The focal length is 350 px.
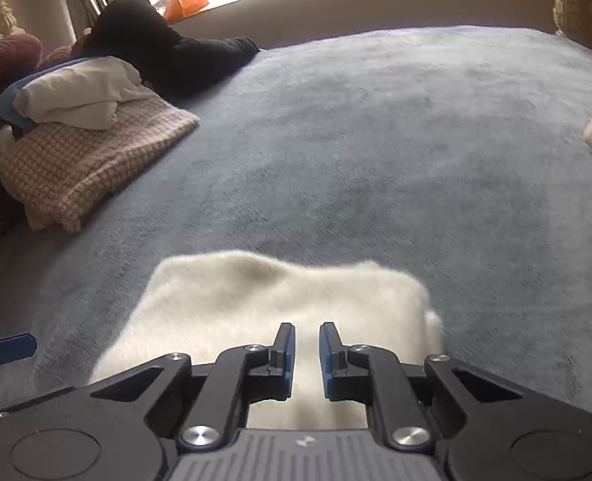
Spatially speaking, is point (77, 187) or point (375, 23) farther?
point (375, 23)

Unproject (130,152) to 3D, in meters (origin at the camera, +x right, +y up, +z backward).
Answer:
(-0.259, 0.138, -0.504)

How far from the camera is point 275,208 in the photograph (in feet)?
1.157

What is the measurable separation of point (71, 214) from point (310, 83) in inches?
17.63

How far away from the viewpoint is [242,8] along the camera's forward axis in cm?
142.2

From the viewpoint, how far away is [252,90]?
0.651 m

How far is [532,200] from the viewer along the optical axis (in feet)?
0.887

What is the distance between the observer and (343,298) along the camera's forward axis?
20.4cm

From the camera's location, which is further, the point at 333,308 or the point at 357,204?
the point at 357,204

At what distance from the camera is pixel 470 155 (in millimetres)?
337

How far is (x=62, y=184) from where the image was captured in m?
0.480

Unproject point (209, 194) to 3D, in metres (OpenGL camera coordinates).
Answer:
(-0.101, 0.054, -0.408)

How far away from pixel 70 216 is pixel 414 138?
1.530 ft

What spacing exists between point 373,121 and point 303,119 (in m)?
0.105

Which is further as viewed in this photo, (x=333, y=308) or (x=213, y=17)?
(x=213, y=17)

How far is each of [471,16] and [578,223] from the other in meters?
1.435

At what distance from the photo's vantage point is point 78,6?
4.165 ft

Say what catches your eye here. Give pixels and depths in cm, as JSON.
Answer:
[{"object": "fluffy white folded garment", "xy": [252, 298], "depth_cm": 23.6}, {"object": "pink houndstooth knit", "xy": [94, 160], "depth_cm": 49.3}, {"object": "grey-blue bed cover", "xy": [395, 145], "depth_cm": 38.2}]
